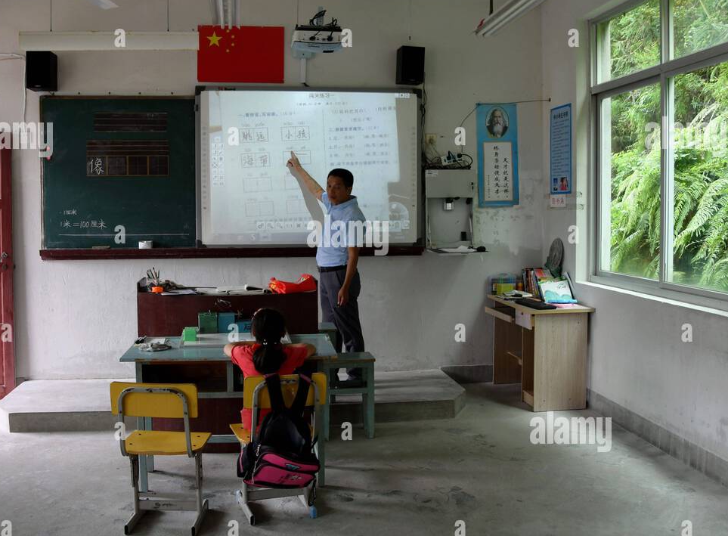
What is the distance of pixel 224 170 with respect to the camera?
19.7 feet

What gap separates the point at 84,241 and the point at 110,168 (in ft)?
2.11

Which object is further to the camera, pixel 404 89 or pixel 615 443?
pixel 404 89

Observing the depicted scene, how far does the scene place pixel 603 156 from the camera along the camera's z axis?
18.7 ft

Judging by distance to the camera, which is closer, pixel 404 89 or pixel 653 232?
pixel 653 232

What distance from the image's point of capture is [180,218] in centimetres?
599

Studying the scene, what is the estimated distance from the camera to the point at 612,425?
5238 mm

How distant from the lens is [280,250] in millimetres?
6087

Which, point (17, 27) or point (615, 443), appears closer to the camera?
point (615, 443)

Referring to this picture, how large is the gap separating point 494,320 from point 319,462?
9.88 feet

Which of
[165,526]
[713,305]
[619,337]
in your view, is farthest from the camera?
[619,337]

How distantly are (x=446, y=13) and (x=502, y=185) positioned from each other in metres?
1.58

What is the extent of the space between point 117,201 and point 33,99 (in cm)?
108

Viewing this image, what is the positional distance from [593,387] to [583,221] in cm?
132

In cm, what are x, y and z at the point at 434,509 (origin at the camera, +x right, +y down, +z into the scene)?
(36, 126, 372)

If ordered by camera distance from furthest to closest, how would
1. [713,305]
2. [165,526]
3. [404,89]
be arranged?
[404,89], [713,305], [165,526]

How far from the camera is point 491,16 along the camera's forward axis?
5075mm

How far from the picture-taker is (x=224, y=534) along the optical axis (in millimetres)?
3405

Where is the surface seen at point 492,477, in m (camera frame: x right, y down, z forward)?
(0.75, 1.22, 4.20)

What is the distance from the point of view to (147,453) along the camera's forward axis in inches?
130

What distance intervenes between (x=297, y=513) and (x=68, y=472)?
1561 millimetres

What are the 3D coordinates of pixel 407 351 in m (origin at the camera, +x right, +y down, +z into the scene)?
(0.38, 0.74, 6.36)

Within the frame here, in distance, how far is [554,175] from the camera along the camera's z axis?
6.22 metres
